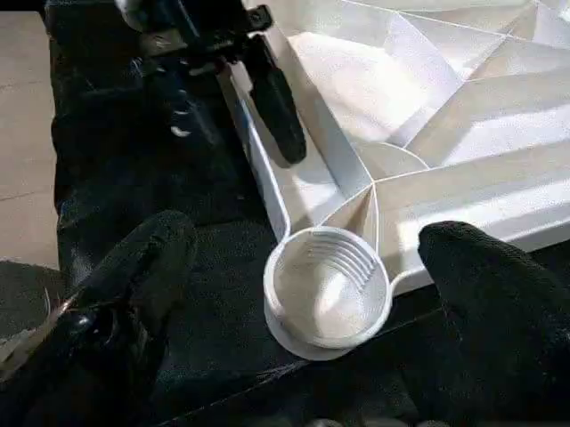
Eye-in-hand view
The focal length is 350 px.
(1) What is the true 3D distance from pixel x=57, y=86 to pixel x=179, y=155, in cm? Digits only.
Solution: 13.2
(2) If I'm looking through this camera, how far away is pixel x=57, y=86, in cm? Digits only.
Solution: 29.2
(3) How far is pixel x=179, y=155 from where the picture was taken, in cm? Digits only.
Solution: 26.3
